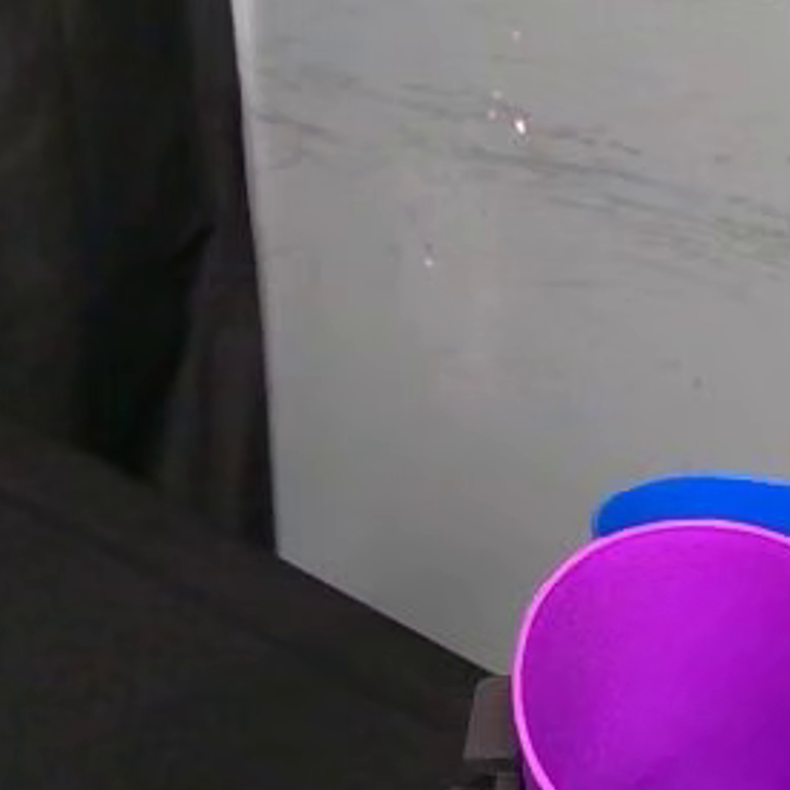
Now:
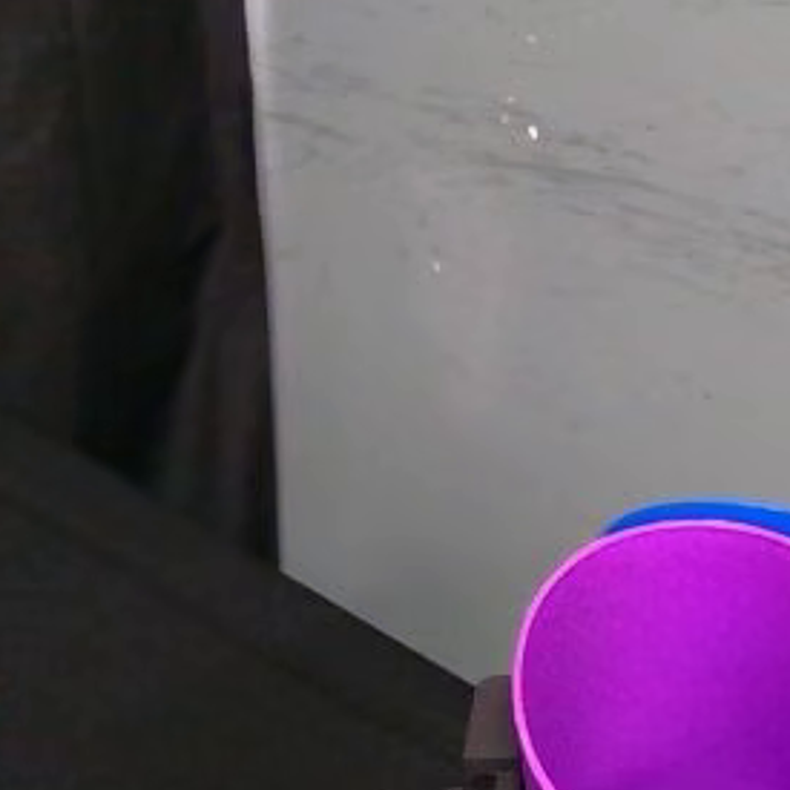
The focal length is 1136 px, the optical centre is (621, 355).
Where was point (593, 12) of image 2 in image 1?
[577, 6]
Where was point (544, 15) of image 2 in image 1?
[529, 10]
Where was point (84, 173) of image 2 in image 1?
[77, 176]
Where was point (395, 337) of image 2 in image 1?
[388, 332]
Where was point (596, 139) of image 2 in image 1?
[582, 131]
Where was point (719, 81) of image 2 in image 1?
[702, 71]
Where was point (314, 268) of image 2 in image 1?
[306, 266]
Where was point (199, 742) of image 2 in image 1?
[208, 723]
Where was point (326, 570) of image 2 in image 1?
[321, 554]
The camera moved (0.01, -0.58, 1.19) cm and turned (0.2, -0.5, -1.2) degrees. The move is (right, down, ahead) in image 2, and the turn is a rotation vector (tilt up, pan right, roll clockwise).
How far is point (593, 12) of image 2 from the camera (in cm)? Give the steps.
Match in image 1: (577, 6)
Lens distortion: small
Corrected for the turn = (577, 6) rotated by (-0.2, 0.5, 1.2) degrees = (594, 10)
Disparity in y = 10 - 12 = -2 px, too small to triangulate
Estimated depth: about 70.5 cm
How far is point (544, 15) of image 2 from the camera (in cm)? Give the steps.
Match in image 1: (529, 10)
Lens distortion: small
Corrected for the turn = (529, 10) rotated by (-0.2, 0.5, 1.2) degrees = (546, 13)
Disparity in x = 546 - 544 = 2 px, too small to triangulate
Estimated depth: about 73.1 cm
